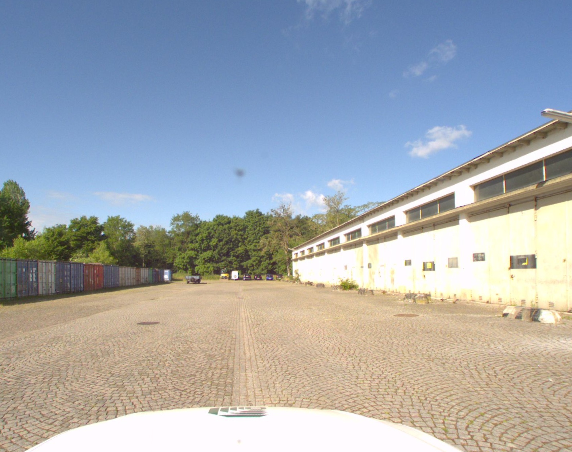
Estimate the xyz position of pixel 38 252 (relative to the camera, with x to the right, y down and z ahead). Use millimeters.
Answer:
(-23460, 2291, 30348)

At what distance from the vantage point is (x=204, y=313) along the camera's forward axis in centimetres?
1337

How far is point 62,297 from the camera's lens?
72.0 feet

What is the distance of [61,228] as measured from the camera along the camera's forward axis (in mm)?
67997

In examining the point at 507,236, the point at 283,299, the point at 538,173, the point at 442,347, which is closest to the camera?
the point at 442,347

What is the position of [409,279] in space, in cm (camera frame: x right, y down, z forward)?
(689, 314, 2148)

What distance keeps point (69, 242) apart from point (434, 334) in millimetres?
78115

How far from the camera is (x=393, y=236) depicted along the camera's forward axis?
23741 millimetres

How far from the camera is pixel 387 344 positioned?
7.13m

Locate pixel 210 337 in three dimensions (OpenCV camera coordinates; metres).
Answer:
(-1.84, 2.63, 8.09)

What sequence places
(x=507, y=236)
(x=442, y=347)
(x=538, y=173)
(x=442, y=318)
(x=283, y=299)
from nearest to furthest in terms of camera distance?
1. (x=442, y=347)
2. (x=442, y=318)
3. (x=538, y=173)
4. (x=507, y=236)
5. (x=283, y=299)

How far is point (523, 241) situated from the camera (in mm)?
13549

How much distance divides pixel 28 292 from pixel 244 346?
21217 mm

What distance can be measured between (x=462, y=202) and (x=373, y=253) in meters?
10.6

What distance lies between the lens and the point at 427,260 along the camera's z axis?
772 inches

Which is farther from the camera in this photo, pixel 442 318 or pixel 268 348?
pixel 442 318

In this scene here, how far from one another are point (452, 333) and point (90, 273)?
31.8 meters

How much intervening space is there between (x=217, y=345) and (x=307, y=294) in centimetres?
1668

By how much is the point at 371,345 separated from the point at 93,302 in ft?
56.2

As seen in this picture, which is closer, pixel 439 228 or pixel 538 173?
pixel 538 173

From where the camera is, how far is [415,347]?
690 centimetres

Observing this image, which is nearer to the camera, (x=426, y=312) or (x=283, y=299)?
(x=426, y=312)

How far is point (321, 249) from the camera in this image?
4026 centimetres
